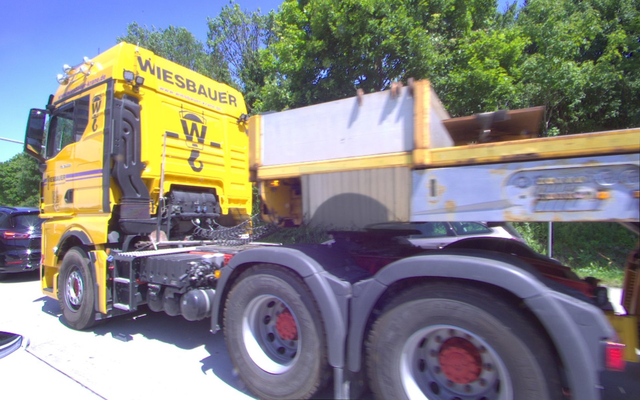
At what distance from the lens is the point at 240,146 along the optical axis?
5733 millimetres

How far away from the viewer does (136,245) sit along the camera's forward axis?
4.04m

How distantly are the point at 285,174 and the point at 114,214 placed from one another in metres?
3.12

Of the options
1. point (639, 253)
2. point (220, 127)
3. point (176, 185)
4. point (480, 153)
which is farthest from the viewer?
point (220, 127)

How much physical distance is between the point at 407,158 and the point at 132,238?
3.74 metres

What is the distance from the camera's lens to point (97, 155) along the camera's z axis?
13.4ft

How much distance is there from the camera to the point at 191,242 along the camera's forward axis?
4.65 meters

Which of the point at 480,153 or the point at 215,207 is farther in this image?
the point at 215,207

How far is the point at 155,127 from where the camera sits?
4.43m

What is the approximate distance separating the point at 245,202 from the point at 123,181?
84.2 inches

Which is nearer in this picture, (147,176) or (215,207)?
(147,176)

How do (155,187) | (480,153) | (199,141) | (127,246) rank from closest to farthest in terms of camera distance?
1. (480,153)
2. (127,246)
3. (155,187)
4. (199,141)

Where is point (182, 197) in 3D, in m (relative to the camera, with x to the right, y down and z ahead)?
(-1.99, -0.12, 4.75)

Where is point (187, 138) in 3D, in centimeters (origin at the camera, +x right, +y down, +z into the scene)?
(-198, -97, 487)

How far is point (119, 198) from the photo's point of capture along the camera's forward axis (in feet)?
13.8

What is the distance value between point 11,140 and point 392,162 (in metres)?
26.1

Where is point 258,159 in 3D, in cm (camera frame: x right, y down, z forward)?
(-50, -36, 263)

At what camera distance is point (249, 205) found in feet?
19.5

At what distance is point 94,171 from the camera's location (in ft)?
13.4

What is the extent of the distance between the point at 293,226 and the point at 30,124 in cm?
436

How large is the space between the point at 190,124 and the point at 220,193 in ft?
3.72

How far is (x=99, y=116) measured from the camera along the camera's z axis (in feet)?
13.3

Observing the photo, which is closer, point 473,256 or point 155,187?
point 473,256
